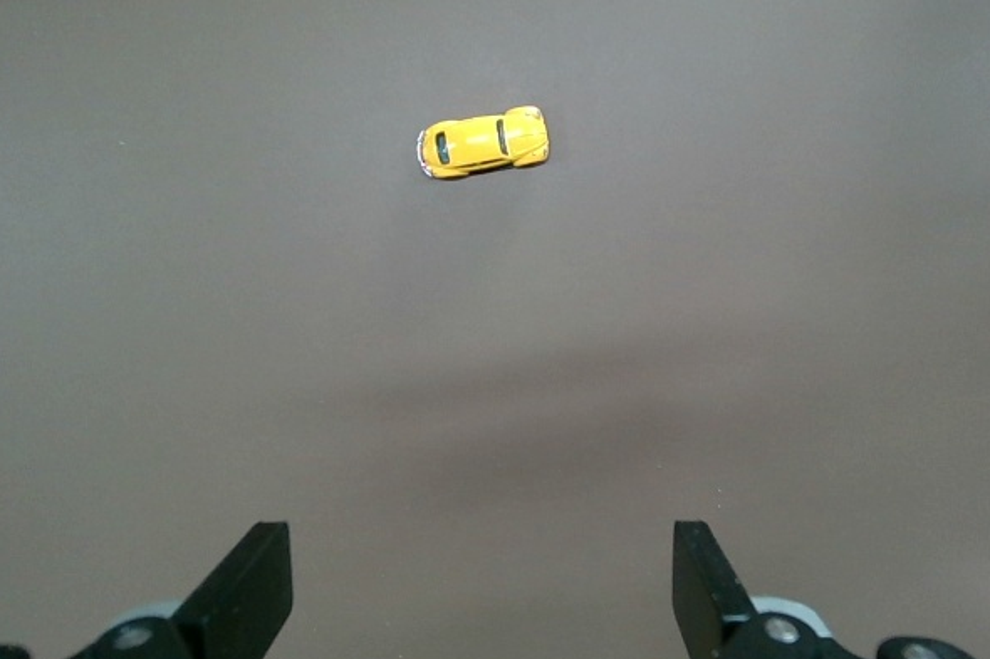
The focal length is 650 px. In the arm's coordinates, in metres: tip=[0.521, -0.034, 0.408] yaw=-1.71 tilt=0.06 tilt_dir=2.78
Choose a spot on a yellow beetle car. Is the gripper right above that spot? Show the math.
Yellow beetle car: at (455, 148)
Going straight down, the gripper lands at: (520, 289)
Offset right in the image ≈ -0.049 m
Offset up in the image ≈ 0.121 m
Image right, in the arm's axes = (cos(yaw), sin(yaw)) = (cos(-1.71), sin(-1.71)) = (-0.139, -0.990)
Image up, in the arm's axes = (-sin(yaw), cos(yaw)) = (0.990, -0.139)
Move = offset right × image right + offset up × image up = -0.049 × (-0.139, -0.990) + 0.121 × (0.990, -0.139) = (0.127, 0.032) m
Goal = tip + move = (0.521, -0.034) + (0.127, 0.032) = (0.648, -0.002) m
Length of the move = √(0.127² + 0.032²) = 0.131 m
Lined up (within 0.02 m)? 0.131 ≥ 0.02, so no
